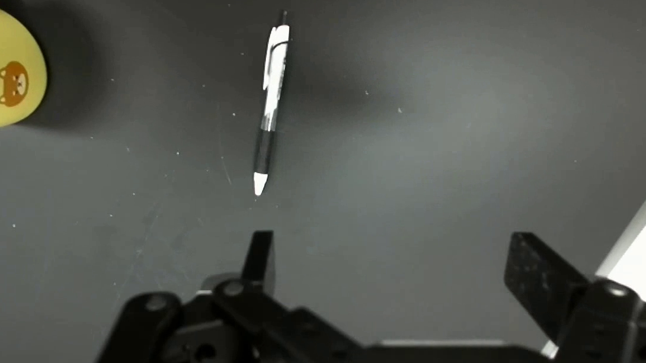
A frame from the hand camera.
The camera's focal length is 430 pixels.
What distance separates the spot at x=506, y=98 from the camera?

Around 343 millimeters

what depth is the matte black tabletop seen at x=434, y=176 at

Around 360 millimeters

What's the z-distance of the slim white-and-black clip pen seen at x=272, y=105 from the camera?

Around 335 millimeters

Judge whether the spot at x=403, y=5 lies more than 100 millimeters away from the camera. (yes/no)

Yes

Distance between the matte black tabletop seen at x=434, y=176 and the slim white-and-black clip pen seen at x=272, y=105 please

Around 144 millimeters

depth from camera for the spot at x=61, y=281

Around 381 millimeters

